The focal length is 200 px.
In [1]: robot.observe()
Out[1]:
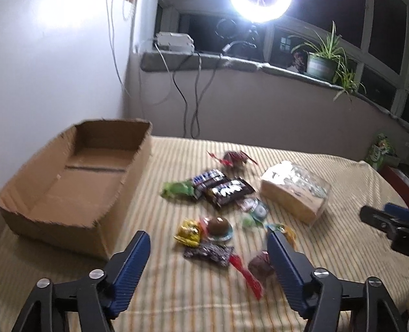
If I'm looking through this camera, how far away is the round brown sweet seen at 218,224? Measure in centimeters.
23.4 cm
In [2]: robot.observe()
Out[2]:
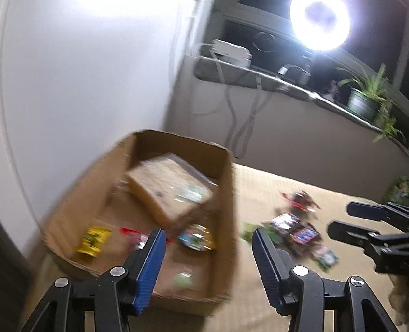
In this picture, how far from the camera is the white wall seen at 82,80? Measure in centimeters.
18.6 cm
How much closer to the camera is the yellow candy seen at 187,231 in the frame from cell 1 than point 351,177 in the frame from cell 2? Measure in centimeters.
53.2 cm
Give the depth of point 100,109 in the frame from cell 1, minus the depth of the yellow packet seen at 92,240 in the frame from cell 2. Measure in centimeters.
32.5 cm
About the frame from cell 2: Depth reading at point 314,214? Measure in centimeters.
34.6 cm
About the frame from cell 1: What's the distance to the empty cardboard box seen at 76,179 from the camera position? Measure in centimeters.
28.7 cm
